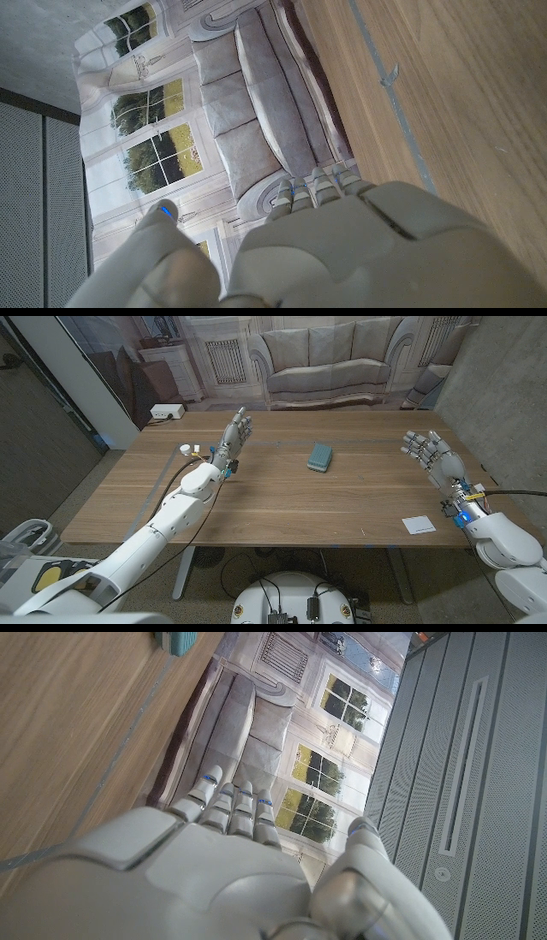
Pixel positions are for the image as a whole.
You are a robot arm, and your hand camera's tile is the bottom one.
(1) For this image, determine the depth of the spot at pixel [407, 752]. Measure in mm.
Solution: Looks like 1703 millimeters.
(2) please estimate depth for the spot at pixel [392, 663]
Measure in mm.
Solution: 1024 millimeters, roughly.
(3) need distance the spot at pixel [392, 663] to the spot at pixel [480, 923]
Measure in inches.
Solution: I get 50.4 inches.
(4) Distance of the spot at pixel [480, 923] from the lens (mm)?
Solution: 919 millimeters or so.
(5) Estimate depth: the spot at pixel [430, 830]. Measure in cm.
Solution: Roughly 126.7 centimeters from the viewpoint.
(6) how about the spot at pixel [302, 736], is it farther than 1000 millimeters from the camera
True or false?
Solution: false
